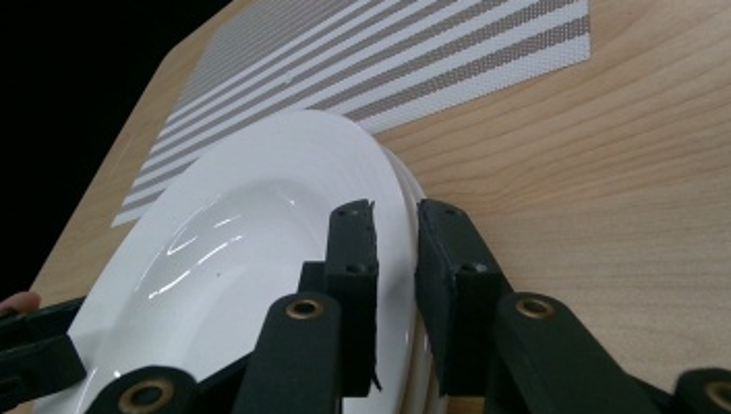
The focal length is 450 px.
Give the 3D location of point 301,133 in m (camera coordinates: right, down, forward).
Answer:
(-0.027, -0.030, 0.184)

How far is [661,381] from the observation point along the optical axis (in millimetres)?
111

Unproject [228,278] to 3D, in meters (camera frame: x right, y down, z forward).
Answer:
(-0.066, 0.034, 0.213)

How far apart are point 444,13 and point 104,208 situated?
434mm

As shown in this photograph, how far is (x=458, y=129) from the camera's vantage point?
0.667 feet

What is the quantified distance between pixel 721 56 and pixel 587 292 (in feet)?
0.289

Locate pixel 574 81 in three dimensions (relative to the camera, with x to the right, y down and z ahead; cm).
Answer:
(8.1, -4.9, 17.6)

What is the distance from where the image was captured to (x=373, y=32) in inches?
11.83

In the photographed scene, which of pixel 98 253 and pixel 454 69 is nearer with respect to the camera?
pixel 454 69

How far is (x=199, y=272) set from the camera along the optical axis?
220 mm

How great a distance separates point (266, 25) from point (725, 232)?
440 millimetres

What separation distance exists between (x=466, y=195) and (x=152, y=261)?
0.157 meters

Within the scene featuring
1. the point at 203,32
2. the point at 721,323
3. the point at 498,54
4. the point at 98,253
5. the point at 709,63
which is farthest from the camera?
the point at 203,32

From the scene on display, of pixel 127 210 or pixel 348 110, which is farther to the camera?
pixel 127 210

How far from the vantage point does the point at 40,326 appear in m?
0.232

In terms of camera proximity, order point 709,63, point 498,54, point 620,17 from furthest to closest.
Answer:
1. point 498,54
2. point 620,17
3. point 709,63

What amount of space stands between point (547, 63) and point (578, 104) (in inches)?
1.17

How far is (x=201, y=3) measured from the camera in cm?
145.9

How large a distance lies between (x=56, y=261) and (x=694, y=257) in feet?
1.974

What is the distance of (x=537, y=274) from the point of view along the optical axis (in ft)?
0.479

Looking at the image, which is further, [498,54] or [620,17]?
[498,54]

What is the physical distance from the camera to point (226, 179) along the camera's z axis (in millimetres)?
213

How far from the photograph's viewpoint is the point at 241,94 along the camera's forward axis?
403 millimetres
